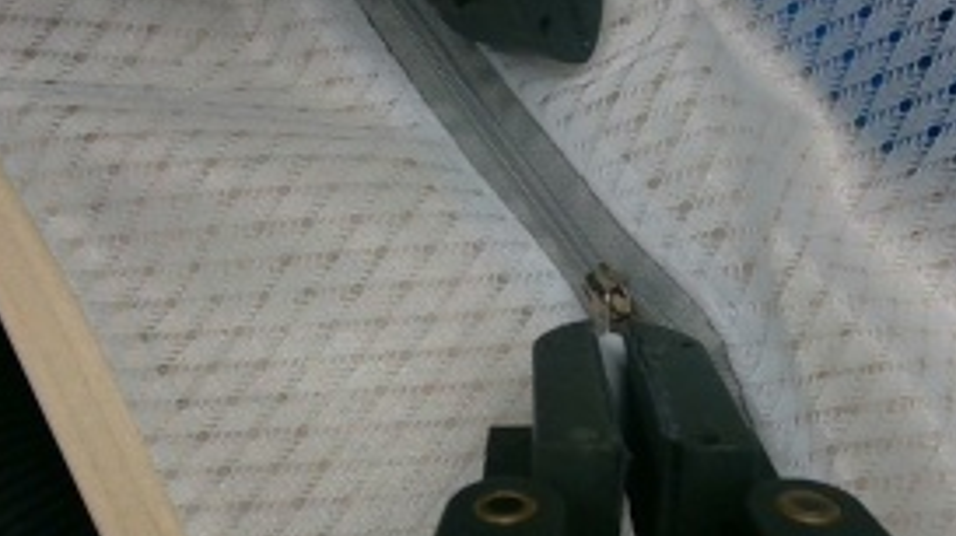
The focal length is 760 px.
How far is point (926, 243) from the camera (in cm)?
12.6
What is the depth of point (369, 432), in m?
0.124
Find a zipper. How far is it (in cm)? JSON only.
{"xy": [523, 166], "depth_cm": 13.1}
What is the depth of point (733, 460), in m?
0.071
